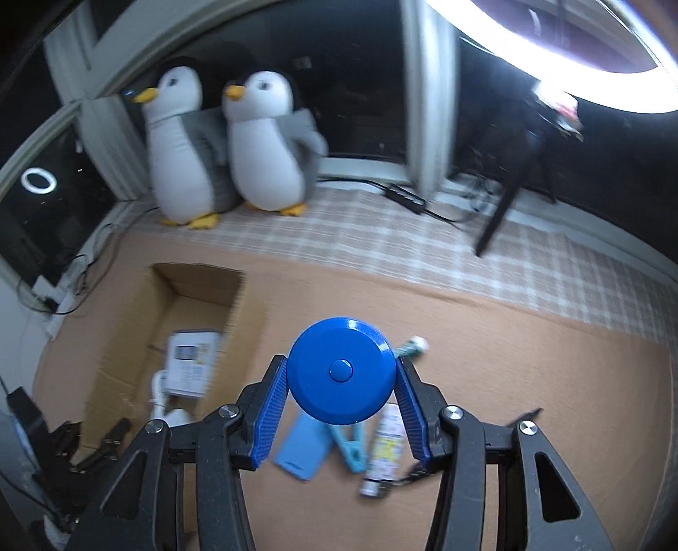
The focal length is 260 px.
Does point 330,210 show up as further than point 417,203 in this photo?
Yes

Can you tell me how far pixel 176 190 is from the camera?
0.33m

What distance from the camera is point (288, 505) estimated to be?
168mm

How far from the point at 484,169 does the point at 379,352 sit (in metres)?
0.27

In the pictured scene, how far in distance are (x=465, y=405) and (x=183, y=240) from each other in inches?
17.96

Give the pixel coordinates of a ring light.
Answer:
[549, 55]

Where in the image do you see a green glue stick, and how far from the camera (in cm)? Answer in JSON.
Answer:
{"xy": [410, 348], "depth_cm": 22.0}

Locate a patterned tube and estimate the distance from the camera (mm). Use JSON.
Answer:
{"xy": [388, 445], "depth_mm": 182}

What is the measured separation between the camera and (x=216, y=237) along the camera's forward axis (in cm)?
36.7

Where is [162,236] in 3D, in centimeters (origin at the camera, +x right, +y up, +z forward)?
(-33.6, 10.8, 40.1)

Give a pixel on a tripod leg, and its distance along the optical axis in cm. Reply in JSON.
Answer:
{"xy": [504, 204], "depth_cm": 23.0}

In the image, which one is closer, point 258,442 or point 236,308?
point 258,442

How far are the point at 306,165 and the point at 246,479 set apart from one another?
0.36 meters

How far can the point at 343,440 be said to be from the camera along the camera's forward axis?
0.606 ft

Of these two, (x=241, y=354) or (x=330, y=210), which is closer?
(x=241, y=354)

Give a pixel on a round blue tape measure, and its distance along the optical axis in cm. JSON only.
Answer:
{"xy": [339, 371], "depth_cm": 10.7}

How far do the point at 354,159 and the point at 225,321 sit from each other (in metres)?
0.31

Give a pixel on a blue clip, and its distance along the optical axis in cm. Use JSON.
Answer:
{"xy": [354, 443], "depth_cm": 18.4}

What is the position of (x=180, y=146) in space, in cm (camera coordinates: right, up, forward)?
(-23.7, 21.8, 28.8)

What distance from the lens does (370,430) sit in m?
0.20

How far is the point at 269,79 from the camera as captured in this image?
0.707ft

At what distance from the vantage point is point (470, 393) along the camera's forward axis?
201mm

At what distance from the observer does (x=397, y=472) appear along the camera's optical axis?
17.6 centimetres
